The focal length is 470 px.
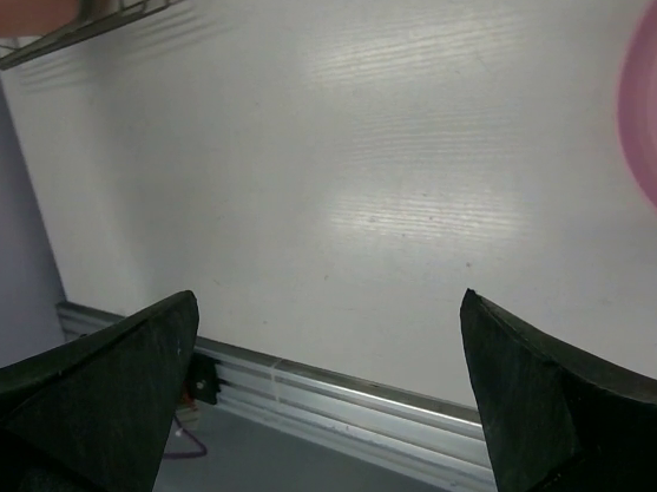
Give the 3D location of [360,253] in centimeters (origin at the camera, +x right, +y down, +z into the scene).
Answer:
(3.0, 0.6, 42.9)

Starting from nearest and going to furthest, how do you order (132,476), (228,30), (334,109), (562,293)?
(132,476) < (562,293) < (334,109) < (228,30)

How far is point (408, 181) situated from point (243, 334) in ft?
0.968

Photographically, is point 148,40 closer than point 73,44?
Yes

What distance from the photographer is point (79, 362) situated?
89 millimetres

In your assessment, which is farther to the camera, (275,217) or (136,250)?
(136,250)

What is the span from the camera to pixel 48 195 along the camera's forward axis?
0.725m

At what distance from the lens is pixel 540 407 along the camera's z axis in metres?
0.087

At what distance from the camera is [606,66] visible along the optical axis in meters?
0.281

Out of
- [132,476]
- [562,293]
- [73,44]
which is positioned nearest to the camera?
[132,476]

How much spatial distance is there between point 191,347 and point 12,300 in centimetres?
78.4

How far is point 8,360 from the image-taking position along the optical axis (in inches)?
30.24

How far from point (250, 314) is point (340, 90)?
0.279 meters

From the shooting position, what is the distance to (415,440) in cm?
45.9

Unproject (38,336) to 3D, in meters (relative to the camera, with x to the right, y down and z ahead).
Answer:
(-0.498, 0.156, 0.804)

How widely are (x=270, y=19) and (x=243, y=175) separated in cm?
15.1

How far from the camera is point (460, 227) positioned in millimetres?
367

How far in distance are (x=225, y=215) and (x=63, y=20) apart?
0.865 feet

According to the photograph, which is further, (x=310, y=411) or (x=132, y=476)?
(x=310, y=411)

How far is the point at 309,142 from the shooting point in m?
0.423

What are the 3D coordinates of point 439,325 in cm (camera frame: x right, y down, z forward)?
(9.8, 7.0, 40.6)

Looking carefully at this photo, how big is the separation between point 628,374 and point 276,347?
47.8cm

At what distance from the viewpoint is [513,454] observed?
0.332ft
